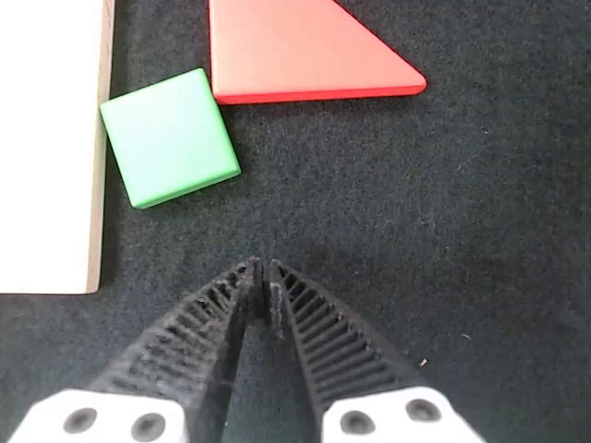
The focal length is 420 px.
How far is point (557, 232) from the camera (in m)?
0.15
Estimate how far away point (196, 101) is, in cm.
14.5
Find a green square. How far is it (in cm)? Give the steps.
Position in the image: (168, 136)
Edge pixels: (149, 86), (187, 193)
Apparent size = sqrt((187 - 149)^2 + (193 - 86)^2) = 114 px
Actual size: about 4.0 cm
Depth = focal length * actual size / apparent size = 420 * 4.0 / 114 = 14.7 cm
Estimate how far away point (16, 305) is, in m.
0.14
